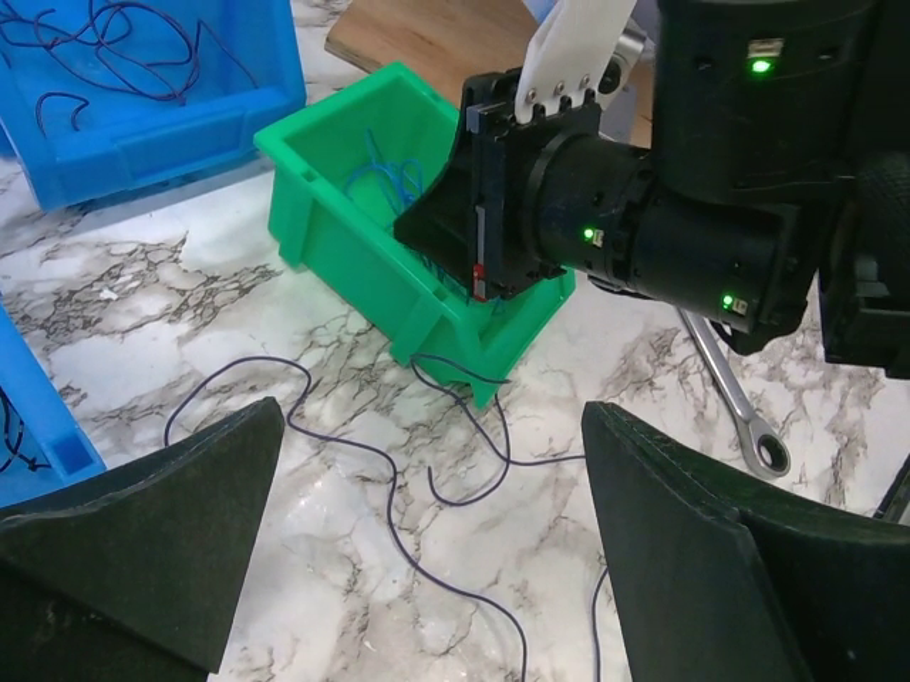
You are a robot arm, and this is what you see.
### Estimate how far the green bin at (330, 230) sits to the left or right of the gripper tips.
left by 6.2 centimeters

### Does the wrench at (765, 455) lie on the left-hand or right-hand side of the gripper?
right

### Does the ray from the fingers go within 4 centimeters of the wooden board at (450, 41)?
no

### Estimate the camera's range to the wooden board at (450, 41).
48.5 centimeters

